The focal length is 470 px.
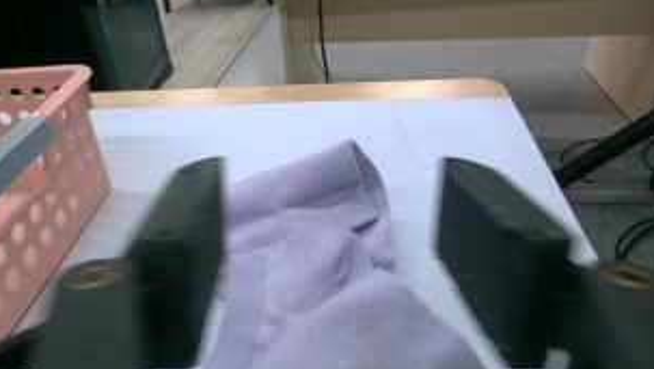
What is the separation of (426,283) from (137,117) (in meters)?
0.28

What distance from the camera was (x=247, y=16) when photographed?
2845 millimetres

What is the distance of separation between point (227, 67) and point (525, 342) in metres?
2.21

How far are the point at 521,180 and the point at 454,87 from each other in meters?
0.17

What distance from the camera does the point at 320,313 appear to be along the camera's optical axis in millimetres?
180

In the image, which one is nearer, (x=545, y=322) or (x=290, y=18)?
(x=545, y=322)

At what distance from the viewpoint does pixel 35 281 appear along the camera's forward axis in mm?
226

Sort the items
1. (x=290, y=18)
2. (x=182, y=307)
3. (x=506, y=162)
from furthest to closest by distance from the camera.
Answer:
1. (x=290, y=18)
2. (x=506, y=162)
3. (x=182, y=307)

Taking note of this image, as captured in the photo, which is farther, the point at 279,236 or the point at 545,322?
the point at 279,236

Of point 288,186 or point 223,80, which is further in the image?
point 223,80

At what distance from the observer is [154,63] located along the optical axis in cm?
191.1

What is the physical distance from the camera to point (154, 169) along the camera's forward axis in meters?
0.32

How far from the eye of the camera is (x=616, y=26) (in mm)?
1398

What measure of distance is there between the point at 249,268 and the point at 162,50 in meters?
2.03

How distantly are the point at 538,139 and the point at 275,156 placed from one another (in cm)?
142.3

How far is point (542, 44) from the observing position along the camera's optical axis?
2.17 meters

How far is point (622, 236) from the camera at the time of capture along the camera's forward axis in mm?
1204

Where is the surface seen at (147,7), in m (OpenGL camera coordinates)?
(-0.737, 0.728, -1.854)

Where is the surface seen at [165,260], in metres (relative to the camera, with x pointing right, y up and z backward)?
(-0.025, -0.012, -0.072)

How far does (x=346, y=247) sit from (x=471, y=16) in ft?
4.50

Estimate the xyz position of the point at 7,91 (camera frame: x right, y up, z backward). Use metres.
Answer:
(-0.196, 0.057, -0.271)

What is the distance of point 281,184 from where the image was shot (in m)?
0.24

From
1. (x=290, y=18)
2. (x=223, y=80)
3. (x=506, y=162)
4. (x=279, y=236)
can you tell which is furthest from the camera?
(x=223, y=80)
